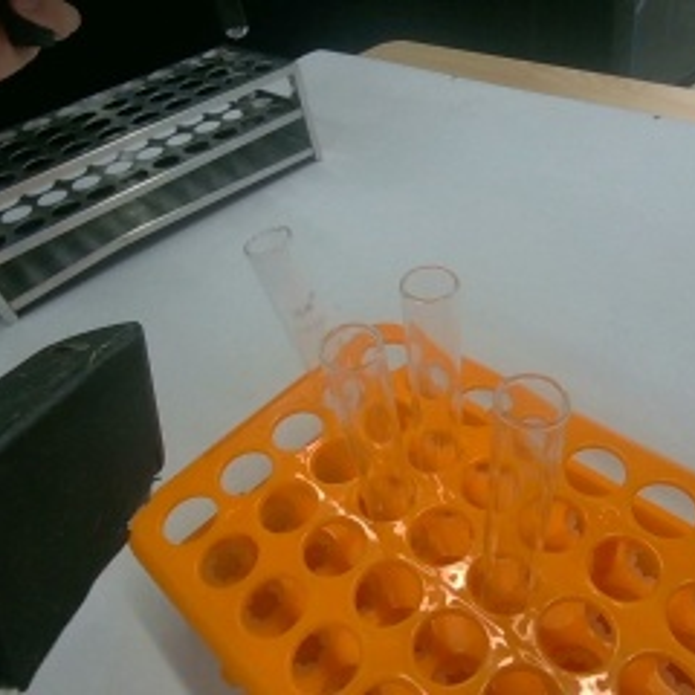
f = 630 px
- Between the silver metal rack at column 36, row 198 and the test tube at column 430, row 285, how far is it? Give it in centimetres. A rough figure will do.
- approx. 35 cm
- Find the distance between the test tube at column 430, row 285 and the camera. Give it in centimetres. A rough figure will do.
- approx. 16 cm
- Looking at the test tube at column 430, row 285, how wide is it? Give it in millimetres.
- approx. 14 mm
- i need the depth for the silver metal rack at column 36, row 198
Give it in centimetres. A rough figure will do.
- approx. 39 cm
